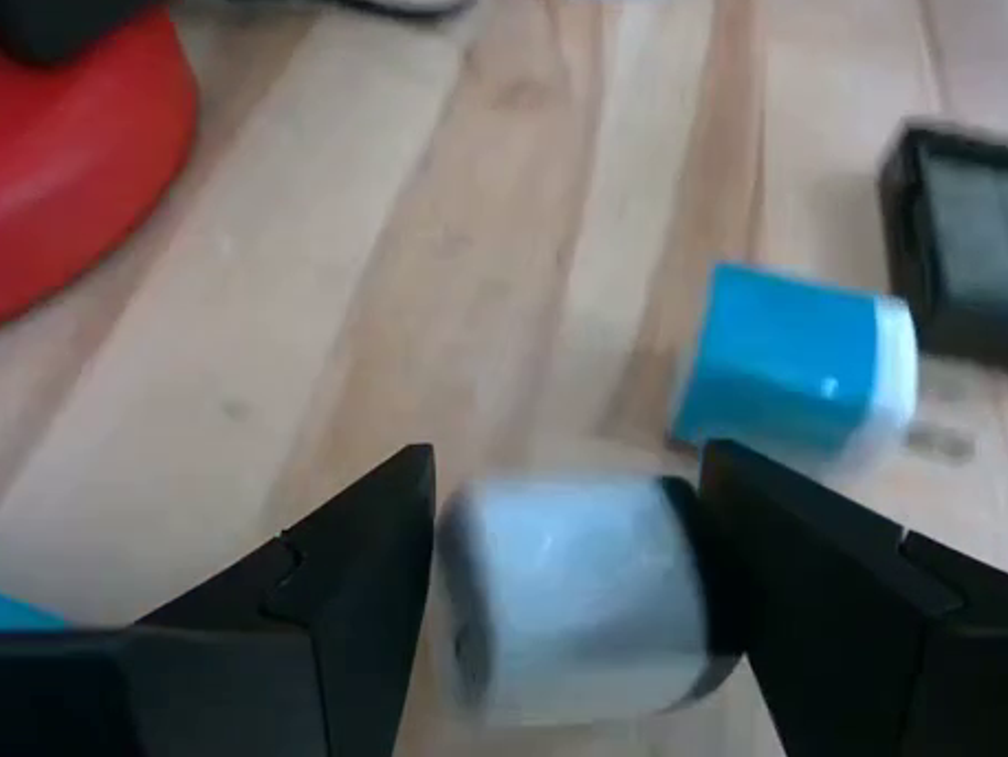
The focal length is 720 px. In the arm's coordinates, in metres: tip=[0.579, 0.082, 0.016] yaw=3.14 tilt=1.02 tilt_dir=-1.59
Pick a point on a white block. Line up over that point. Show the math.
White block: pixel (577, 597)
Where the gripper would land: (590, 482)
Offset right in the image ≈ -0.004 m
Offset up in the image ≈ -0.021 m
Image right, in the arm's axes = (cos(yaw), sin(yaw)) = (cos(3.14), sin(3.14)) = (-1.000, 0.002)
Image up, in the arm's axes = (-sin(yaw), cos(yaw)) = (-0.002, -1.000)
Move = offset right × image right + offset up × image up = -0.004 × (-1.000, 0.002) + (-0.021) × (-0.002, -1.000) = (0.004, 0.021) m
New position = tip + move = (0.579, 0.082) + (0.004, 0.021) = (0.583, 0.103) m
Length of the move = √(0.004² + 0.021²) = 0.021 m
Already lined up (within 0.02 m)? 0.021 ≥ 0.02, so no
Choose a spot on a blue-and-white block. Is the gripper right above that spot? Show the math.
Blue-and-white block: pixel (797, 370)
Where the gripper would land: (590, 482)
Offset right in the image ≈ 0.033 m
Offset up in the image ≈ 0.017 m
Image right, in the arm's axes = (cos(yaw), sin(yaw)) = (cos(3.14), sin(3.14)) = (-1.000, 0.002)
Image up, in the arm's axes = (-sin(yaw), cos(yaw)) = (-0.002, -1.000)
Move = offset right × image right + offset up × image up = 0.033 × (-1.000, 0.002) + 0.017 × (-0.002, -1.000) = (-0.033, -0.017) m
New position = tip + move = (0.579, 0.082) + (-0.033, -0.017) = (0.546, 0.065) m
Length of the move = √((-0.033)² + (-0.017)²) = 0.037 m
Lined up (within 0.02 m)? 0.037 ≥ 0.02, so no
